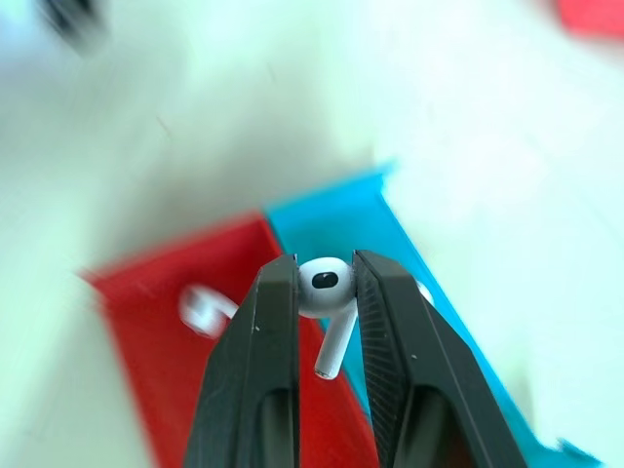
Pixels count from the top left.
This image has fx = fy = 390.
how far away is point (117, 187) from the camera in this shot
0.196 m
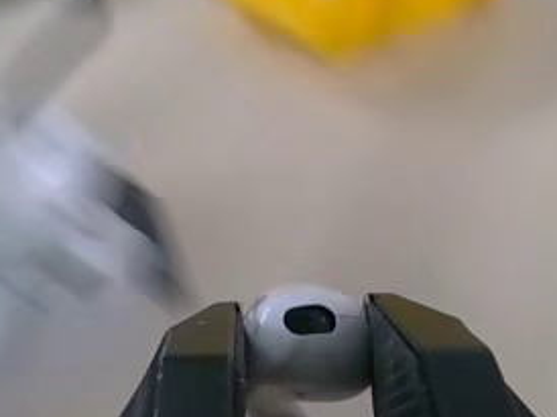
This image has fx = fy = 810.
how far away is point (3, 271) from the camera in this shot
0.142 m
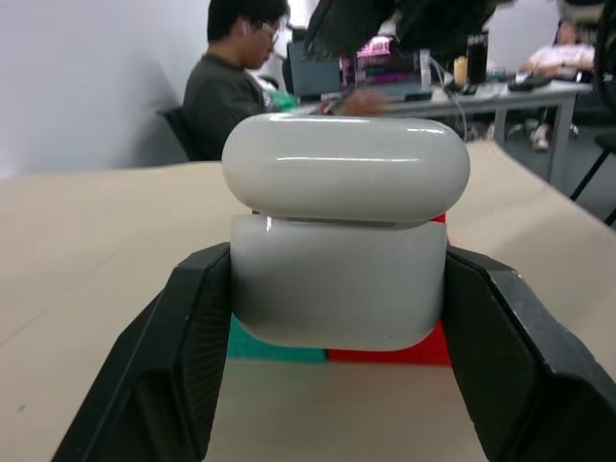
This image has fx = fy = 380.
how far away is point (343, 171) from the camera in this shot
0.077 m
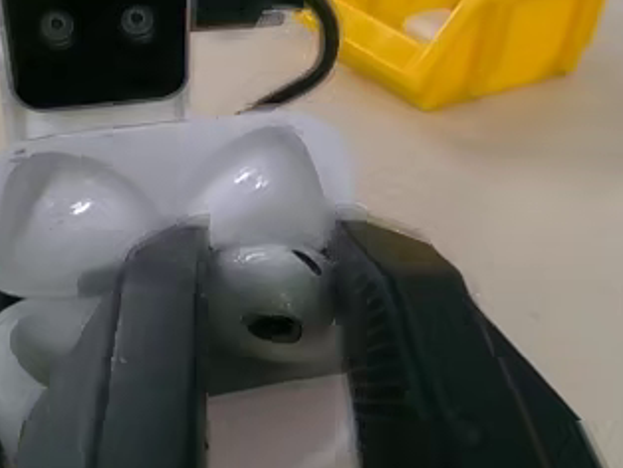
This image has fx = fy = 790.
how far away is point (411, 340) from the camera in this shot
0.071 m
